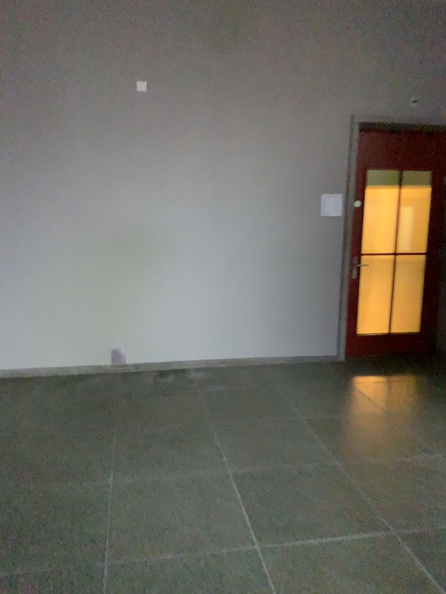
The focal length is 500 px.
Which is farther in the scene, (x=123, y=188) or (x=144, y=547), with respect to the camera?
(x=123, y=188)

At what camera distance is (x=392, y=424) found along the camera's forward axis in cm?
361

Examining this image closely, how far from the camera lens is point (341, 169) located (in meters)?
4.84

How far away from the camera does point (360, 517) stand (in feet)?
8.25

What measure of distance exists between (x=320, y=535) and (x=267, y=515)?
29 centimetres

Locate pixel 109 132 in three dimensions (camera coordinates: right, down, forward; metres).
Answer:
(-1.00, -1.41, 4.42)

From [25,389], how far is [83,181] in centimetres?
189

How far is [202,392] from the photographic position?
4.22 metres

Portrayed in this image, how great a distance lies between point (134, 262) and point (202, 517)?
8.75 feet

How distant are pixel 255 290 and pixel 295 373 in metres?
0.89

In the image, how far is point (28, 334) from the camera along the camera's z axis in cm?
458

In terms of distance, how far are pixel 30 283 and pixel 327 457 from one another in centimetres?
299

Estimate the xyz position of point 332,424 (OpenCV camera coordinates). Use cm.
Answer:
(80, 97, 359)

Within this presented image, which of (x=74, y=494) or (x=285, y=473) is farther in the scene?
(x=285, y=473)

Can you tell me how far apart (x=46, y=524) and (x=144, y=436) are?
1.03m

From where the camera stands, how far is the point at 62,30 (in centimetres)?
422

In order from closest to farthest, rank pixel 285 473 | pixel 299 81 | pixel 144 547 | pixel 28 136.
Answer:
pixel 144 547, pixel 285 473, pixel 28 136, pixel 299 81

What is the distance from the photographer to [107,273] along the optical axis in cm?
462

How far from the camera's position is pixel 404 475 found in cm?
291

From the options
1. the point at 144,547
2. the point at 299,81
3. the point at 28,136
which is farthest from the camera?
the point at 299,81

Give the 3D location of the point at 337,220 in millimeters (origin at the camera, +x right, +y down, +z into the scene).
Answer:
(1135, -693, 4910)

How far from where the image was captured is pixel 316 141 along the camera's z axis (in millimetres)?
4758

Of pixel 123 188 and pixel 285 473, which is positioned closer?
pixel 285 473
